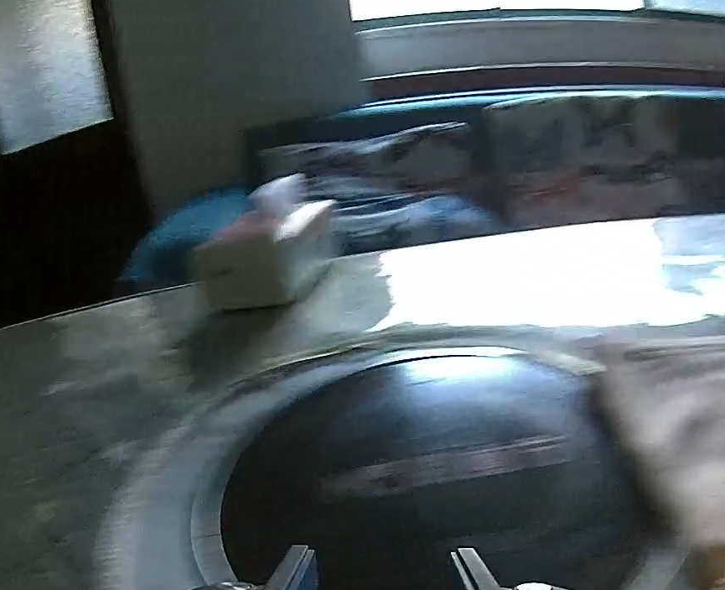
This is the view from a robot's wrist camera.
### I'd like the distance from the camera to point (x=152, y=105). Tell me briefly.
Around 1.969 m.

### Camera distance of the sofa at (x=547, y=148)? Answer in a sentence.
It's about 1.830 m away.

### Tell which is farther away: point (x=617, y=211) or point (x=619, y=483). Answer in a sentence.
Point (x=617, y=211) lies farther out.

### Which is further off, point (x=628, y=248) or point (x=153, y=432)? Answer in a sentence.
Point (x=628, y=248) is the farther one.

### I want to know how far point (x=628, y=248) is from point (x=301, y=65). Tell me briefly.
About 1.664 m apart.

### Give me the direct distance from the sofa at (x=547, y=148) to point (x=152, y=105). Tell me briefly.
Around 1.287 m.

